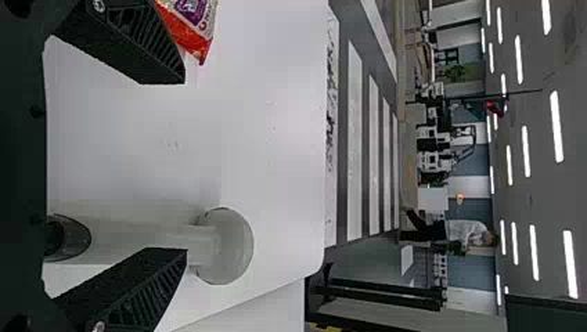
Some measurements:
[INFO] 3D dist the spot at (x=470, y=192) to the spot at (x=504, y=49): 6.68 m.
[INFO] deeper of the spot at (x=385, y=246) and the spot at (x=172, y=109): The spot at (x=385, y=246).
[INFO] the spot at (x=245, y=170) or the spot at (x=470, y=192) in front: The spot at (x=245, y=170).
